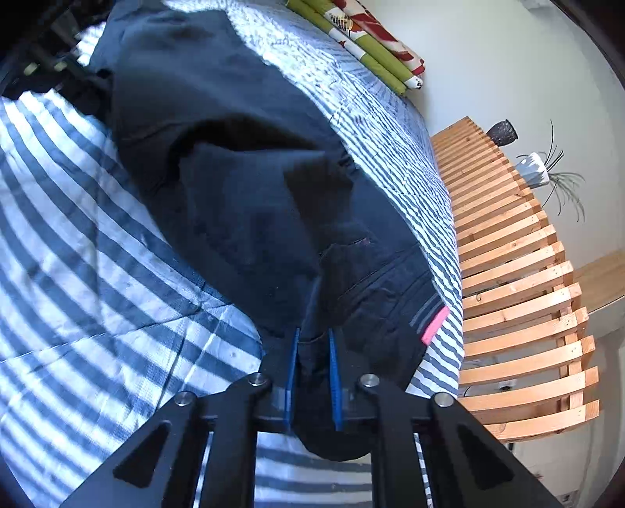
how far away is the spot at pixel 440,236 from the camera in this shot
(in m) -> about 0.430 m
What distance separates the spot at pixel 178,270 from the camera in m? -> about 0.126 m
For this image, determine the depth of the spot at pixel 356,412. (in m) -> about 0.064 m
